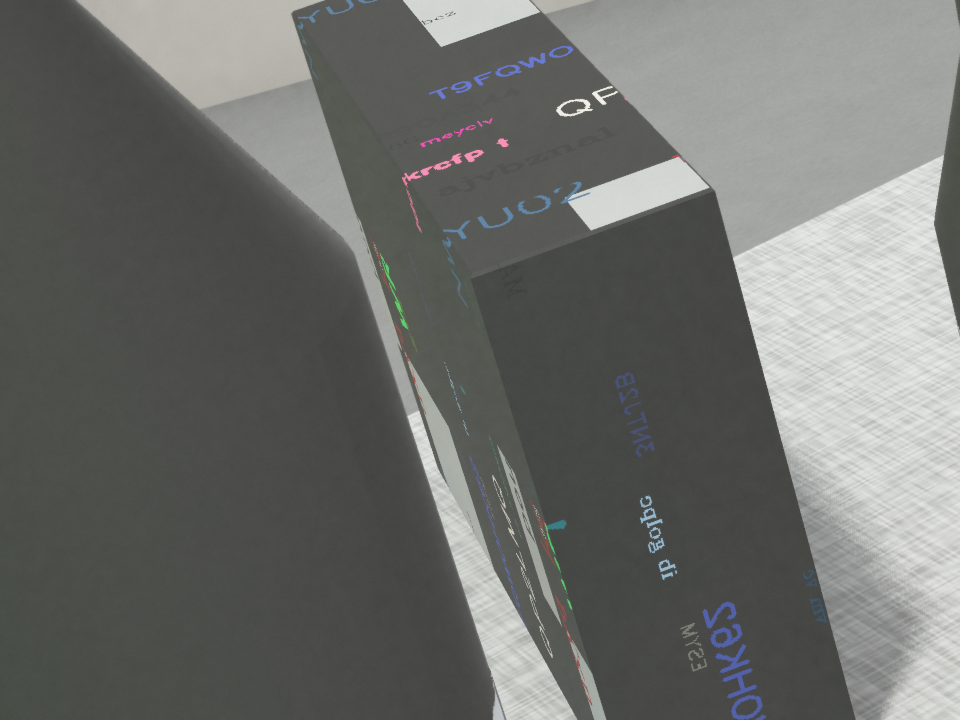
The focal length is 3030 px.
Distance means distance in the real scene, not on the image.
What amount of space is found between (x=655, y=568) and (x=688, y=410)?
0.128 feet

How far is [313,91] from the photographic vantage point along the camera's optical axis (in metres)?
3.705

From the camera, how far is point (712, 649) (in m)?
0.699

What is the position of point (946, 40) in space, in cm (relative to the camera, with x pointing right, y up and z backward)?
(50.6, 34.7, -328.5)

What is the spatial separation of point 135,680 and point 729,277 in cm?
26.0

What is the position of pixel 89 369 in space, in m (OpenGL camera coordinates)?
(-0.054, -0.001, -0.422)

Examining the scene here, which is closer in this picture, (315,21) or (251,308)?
(251,308)

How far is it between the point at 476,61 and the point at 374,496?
0.334 m

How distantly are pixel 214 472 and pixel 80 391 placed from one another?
0.88 inches

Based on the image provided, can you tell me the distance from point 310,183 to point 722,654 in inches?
108.44

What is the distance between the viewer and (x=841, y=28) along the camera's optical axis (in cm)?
340.3

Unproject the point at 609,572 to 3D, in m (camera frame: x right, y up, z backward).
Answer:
(0.029, -0.048, -0.685)

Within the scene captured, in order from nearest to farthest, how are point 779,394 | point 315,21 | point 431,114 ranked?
point 431,114 → point 315,21 → point 779,394

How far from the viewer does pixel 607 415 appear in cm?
67.1

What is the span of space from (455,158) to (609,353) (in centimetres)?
7.5

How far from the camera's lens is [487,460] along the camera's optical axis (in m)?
0.755

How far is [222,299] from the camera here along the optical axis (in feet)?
1.413

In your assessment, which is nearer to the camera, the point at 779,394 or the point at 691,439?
the point at 691,439

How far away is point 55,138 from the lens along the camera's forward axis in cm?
42.6

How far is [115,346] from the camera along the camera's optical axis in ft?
1.388

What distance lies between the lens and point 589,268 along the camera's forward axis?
2.155ft

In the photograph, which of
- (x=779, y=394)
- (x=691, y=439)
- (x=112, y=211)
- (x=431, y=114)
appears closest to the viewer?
(x=112, y=211)

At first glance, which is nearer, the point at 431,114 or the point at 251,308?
the point at 251,308
